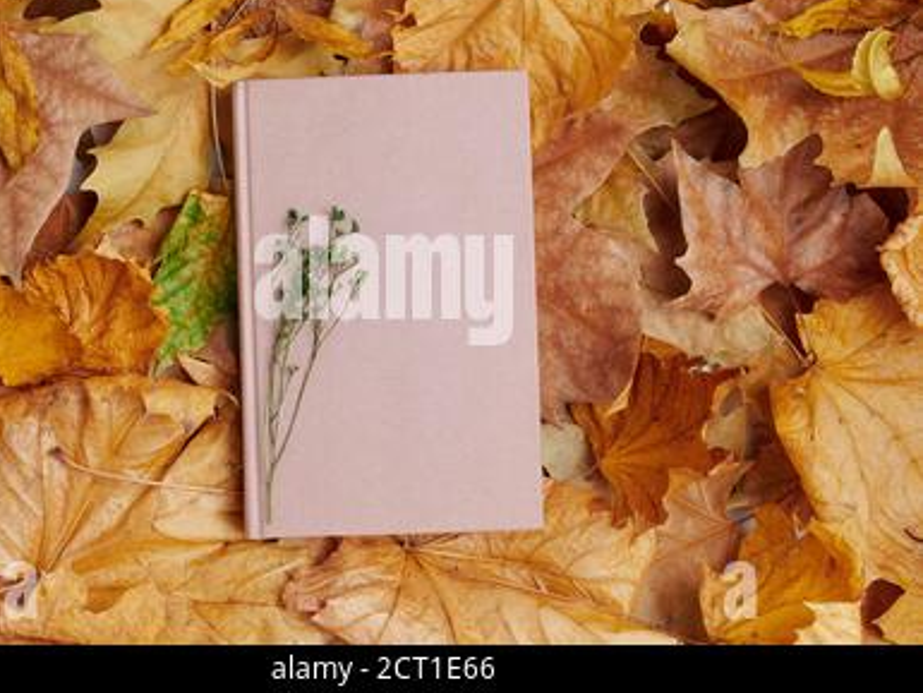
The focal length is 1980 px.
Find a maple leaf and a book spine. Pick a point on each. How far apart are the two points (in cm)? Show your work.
Maple leaf: pixel (487, 586), depth ≈ 92.1 cm
Book spine: pixel (248, 312), depth ≈ 90.7 cm
Offset in the image plane ≈ 16.9 cm
Depth offset = 92.1 − 90.7 = 1.4 cm
Total distance = √(offset in the image plane² + depth offset²) = √(16.9² + 1.4²) = 17.0 cm
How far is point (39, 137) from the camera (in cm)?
90.5
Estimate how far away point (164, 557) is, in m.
0.920
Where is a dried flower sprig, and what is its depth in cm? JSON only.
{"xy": [305, 322], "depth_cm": 90.7}
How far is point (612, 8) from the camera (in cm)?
90.8
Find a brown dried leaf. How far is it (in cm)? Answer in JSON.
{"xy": [775, 231], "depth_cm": 92.0}
